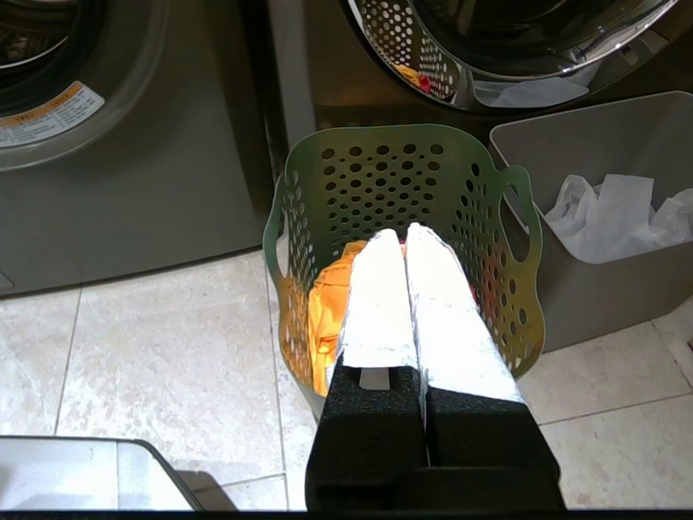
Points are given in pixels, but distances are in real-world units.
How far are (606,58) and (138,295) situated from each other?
33.23 inches

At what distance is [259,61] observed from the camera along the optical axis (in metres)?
0.642

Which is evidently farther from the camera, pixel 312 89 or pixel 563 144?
pixel 563 144

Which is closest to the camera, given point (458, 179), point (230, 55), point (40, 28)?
point (230, 55)

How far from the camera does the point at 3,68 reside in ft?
2.089

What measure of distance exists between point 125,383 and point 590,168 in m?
0.860

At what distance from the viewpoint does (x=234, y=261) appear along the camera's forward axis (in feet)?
2.948

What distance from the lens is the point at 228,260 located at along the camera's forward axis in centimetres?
89.8

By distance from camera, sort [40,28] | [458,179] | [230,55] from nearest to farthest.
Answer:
[230,55]
[458,179]
[40,28]

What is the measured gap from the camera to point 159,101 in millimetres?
615

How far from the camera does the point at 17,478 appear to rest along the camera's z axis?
0.461 m

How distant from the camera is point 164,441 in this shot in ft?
2.316

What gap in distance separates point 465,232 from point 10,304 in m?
0.803

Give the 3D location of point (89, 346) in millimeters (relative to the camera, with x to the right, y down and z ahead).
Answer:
(-434, 146, 800)

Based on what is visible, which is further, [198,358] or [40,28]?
[40,28]

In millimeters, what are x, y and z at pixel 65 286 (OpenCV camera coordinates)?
(-499, 47, 843)

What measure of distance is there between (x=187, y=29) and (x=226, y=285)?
447mm

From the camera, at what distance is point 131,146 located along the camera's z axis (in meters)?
0.654

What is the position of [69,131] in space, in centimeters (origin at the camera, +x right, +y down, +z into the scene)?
(-37.1, -17.2, 63.6)

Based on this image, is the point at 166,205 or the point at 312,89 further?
the point at 166,205

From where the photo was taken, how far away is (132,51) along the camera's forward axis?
57.8cm

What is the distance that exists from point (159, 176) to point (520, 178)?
20.17 inches

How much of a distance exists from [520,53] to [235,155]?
0.431m
